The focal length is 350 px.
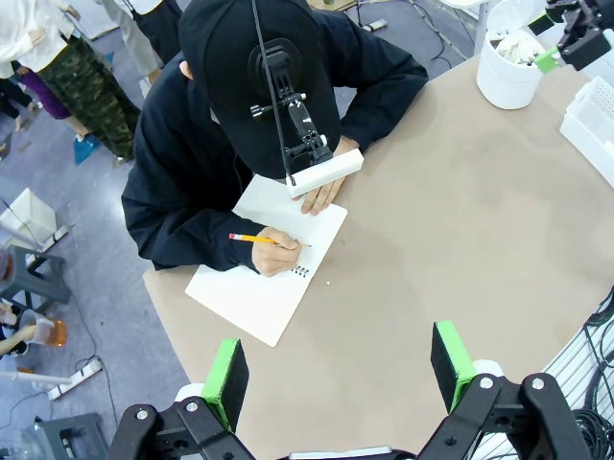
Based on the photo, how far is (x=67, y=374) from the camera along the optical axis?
61.72 inches

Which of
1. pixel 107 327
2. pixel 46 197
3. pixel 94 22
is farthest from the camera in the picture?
pixel 94 22

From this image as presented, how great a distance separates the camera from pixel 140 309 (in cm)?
163.1

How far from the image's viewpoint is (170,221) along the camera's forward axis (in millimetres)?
601

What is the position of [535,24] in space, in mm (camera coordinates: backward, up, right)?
(-322, 276, 302)

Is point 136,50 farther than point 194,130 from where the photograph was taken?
Yes

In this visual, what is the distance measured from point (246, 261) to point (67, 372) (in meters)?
1.79

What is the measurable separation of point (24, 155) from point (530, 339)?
3705 millimetres

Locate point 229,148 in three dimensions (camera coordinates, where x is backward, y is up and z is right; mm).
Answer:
(-626, 162, -142)

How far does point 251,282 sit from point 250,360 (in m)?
0.14

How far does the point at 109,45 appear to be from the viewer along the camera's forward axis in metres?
2.66

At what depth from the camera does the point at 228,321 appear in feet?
1.98

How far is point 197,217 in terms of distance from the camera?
60.8 cm

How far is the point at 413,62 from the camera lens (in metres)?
0.64

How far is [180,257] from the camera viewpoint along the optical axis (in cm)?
60.7

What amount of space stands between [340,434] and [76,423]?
154.4 cm

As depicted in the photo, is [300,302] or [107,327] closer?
[300,302]

